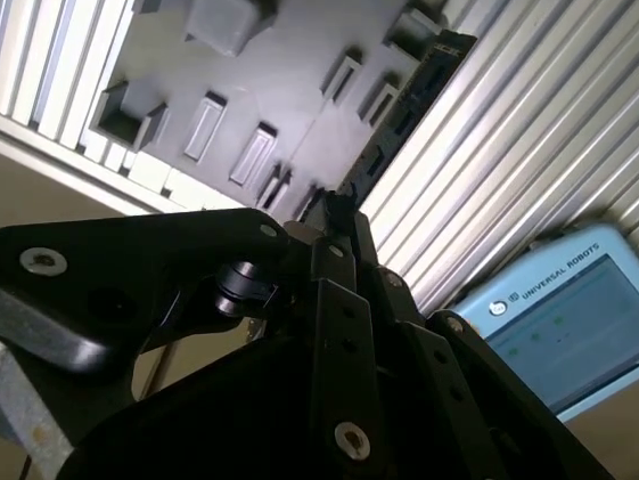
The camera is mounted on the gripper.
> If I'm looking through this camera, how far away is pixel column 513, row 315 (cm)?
Approximately 43.1 centimeters.
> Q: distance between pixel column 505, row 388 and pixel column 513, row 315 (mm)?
Around 369 millimeters, point to point.
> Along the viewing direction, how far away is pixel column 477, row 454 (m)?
I'd estimate 0.068 meters.
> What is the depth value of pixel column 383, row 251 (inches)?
Somewhere near 17.4 inches.
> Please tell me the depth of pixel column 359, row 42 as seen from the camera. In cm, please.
It's roughly 34.3 centimeters from the lens.
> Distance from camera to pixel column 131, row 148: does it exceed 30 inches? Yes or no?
No.
